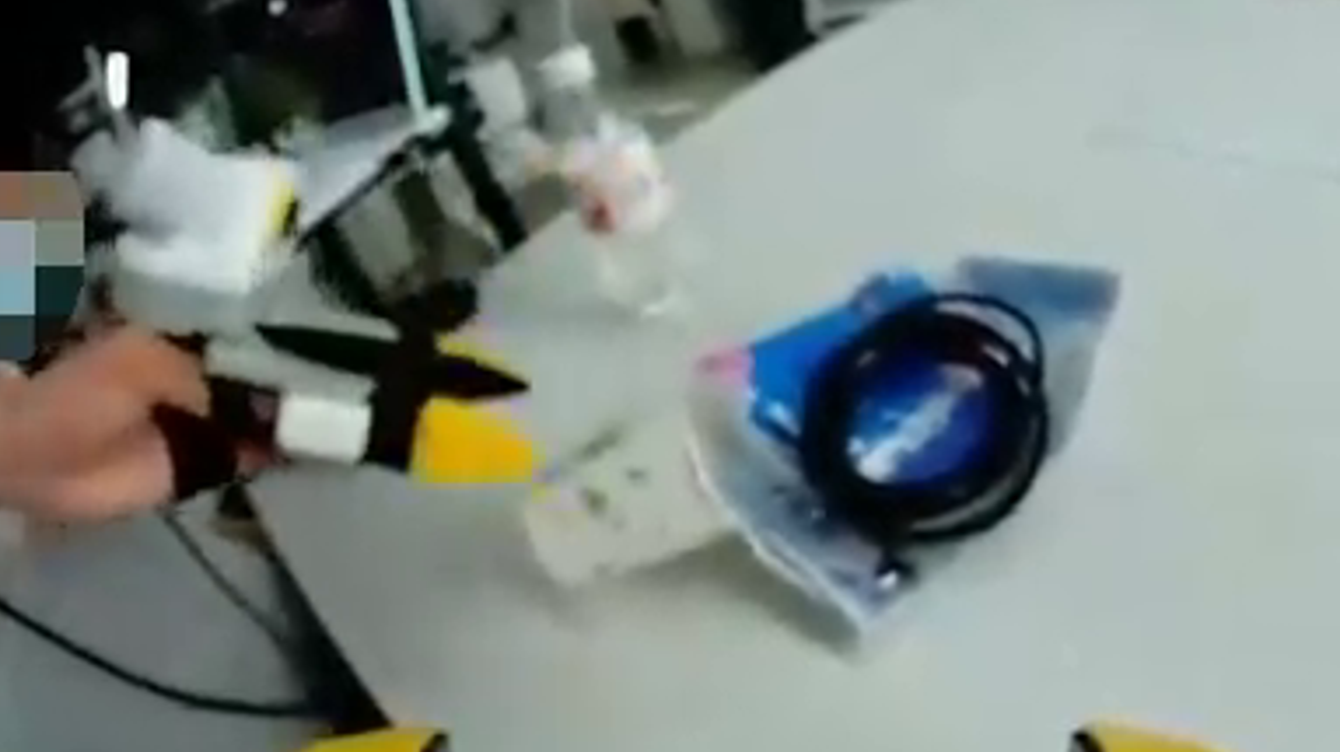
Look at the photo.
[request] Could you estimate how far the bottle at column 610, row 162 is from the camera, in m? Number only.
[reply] 0.408
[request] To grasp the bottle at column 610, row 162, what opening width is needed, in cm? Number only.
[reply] 5.2
